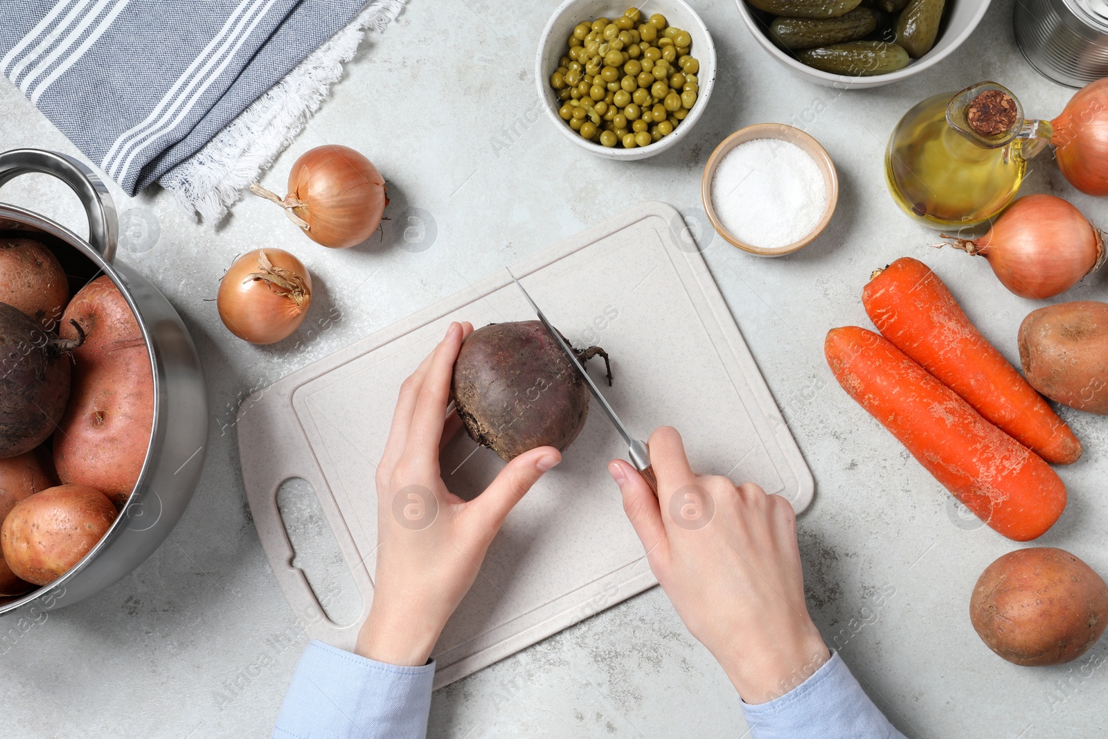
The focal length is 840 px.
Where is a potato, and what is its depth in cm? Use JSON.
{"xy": [105, 395], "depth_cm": 49.6}
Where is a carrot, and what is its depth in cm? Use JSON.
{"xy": [947, 434], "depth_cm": 52.0}
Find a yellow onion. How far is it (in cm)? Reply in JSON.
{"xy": [332, 196], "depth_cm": 52.6}
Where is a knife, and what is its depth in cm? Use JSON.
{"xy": [600, 398], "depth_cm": 50.5}
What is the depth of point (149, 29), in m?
0.567
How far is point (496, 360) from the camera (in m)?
0.473
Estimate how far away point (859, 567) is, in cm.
54.6
